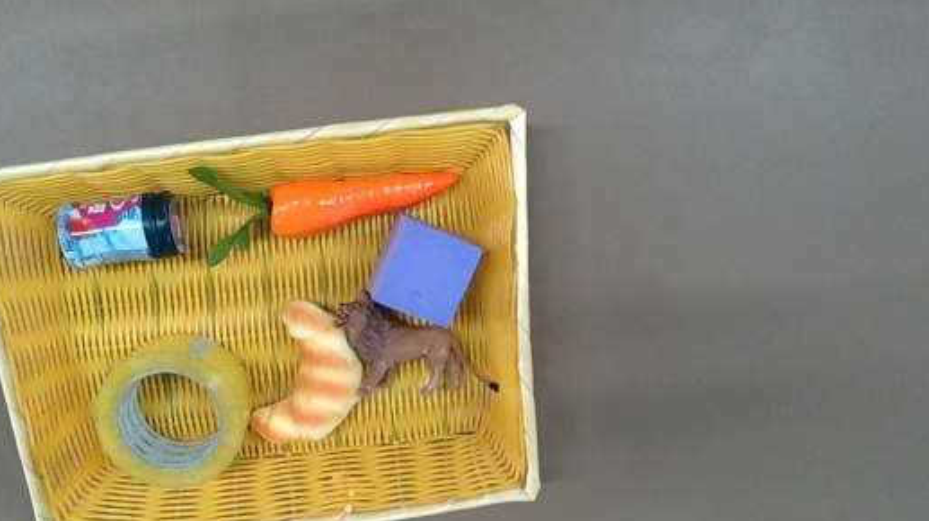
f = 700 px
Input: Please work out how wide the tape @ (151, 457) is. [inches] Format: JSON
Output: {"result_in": 5}
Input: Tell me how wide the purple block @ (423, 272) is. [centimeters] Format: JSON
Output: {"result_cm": 6}
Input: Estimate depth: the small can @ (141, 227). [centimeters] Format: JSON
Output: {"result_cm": 49}
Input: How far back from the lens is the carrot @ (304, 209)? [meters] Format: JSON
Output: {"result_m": 0.50}
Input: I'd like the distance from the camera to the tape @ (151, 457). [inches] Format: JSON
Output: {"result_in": 21}
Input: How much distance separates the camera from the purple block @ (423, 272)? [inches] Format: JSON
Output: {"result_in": 19}
